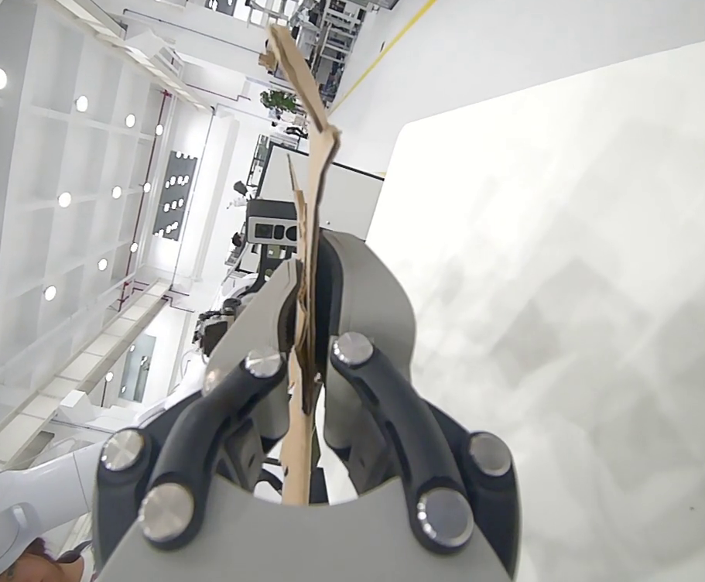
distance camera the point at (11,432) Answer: 4250 mm.
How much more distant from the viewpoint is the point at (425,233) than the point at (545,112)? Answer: 174 mm.
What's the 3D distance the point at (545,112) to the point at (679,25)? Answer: 936 mm.
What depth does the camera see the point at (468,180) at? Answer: 376 mm.
